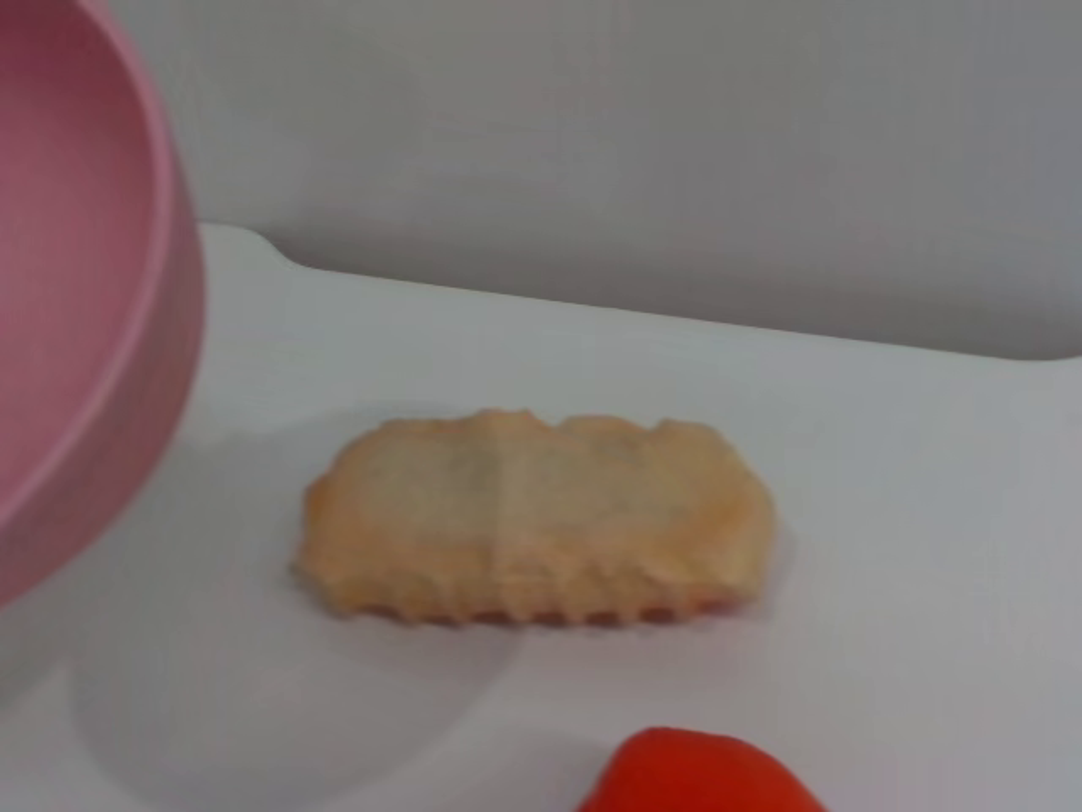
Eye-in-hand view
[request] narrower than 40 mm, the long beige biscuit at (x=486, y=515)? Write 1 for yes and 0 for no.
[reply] 0
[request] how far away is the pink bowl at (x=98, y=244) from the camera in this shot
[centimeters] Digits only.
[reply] 22.3
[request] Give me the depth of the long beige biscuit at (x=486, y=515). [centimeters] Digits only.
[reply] 28.9
